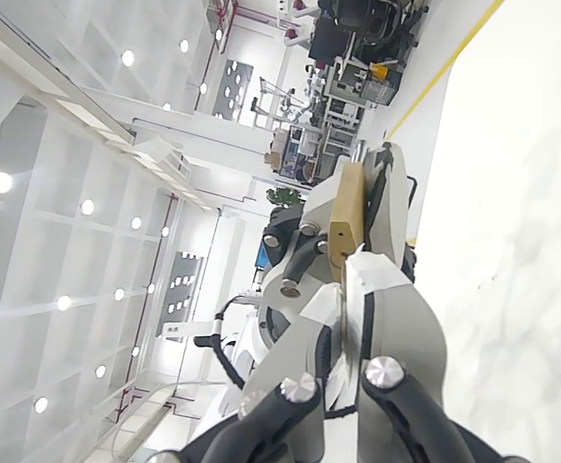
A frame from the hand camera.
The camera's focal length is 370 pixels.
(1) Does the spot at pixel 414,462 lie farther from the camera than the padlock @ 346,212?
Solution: No
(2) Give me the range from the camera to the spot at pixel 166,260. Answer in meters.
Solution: Maybe 6.494 meters.
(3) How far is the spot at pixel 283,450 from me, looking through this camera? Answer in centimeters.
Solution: Looks like 7.5 centimeters.
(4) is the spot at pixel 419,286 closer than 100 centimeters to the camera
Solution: Yes
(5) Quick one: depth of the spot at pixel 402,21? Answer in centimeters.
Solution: Somewhere near 403.2 centimeters.
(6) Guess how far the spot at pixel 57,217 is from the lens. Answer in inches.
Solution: The spot at pixel 57,217 sits about 171.0 inches away.
